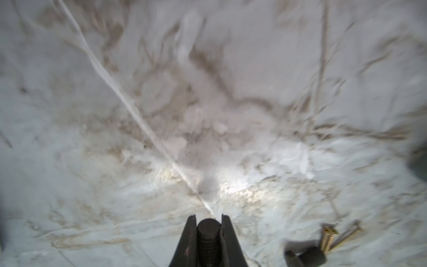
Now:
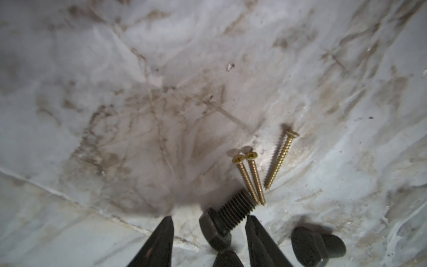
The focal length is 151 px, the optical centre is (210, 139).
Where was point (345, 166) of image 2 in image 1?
[373, 256]
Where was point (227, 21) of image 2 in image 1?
[358, 166]
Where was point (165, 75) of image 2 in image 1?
[316, 175]
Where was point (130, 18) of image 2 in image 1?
[318, 146]
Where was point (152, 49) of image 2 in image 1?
[318, 162]
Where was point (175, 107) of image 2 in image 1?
[309, 191]
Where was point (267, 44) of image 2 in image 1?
[369, 183]
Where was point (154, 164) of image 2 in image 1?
[277, 214]
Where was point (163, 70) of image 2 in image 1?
[316, 172]
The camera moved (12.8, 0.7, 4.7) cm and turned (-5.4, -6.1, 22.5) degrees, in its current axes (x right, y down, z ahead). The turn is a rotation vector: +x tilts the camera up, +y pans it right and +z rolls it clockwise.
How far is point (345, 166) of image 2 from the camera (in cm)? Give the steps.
In image 1: (373, 256)
Lens distortion: small, but non-square pixels can throw off triangulation
Depth by eye ≈ 9.7 cm
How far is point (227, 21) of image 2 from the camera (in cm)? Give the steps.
In image 1: (358, 166)
Lens distortion: small, but non-square pixels can throw off triangulation
Depth by eye ≈ 6.7 cm
